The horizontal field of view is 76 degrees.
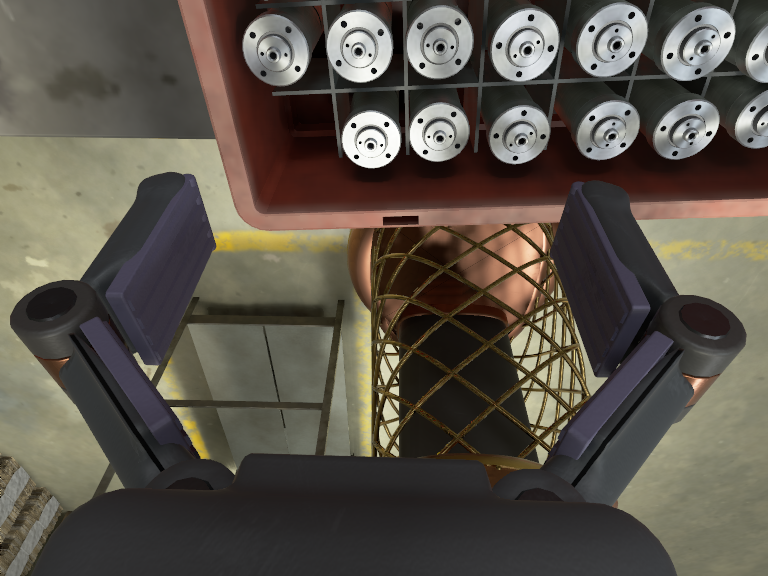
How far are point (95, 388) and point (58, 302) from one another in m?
0.02

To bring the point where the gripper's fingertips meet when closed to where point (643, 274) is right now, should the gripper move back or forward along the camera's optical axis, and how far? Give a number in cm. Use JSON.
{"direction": "back", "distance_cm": 3.5}

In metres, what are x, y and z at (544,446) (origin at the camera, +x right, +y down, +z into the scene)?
(0.237, 0.234, 0.725)

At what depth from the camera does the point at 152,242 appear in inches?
4.23

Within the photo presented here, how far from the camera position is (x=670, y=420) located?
0.288 ft

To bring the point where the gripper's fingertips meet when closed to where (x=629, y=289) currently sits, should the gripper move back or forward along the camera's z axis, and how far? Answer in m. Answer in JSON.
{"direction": "back", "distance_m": 0.037}

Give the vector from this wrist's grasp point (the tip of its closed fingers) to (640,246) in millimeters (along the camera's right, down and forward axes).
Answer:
(56, 11, -28)

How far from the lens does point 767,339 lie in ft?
5.31

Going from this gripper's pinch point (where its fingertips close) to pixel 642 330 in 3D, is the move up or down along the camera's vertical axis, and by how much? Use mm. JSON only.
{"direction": "down", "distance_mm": 30}

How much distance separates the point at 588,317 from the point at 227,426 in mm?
1914

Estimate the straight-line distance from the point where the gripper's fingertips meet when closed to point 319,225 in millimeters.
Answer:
147

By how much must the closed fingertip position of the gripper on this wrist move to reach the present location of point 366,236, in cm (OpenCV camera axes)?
(-4.1, -10.2, 103.5)

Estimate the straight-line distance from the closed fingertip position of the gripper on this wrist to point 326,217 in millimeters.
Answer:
143

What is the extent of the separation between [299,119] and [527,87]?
160mm

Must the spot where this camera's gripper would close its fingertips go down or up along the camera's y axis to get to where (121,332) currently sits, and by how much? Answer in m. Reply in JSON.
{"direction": "down", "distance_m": 0.030}

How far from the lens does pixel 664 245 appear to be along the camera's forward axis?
139.5 cm

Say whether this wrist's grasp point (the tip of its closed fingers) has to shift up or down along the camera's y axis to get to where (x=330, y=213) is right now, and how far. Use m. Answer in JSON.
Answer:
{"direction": "up", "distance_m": 0.021}

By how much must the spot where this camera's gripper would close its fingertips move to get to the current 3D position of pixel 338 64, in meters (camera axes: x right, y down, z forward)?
(-0.023, -0.092, 0.113)

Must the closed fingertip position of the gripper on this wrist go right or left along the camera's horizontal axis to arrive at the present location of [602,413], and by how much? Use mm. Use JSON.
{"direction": "right", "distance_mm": 35}

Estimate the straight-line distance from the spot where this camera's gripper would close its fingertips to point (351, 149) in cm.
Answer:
15.0
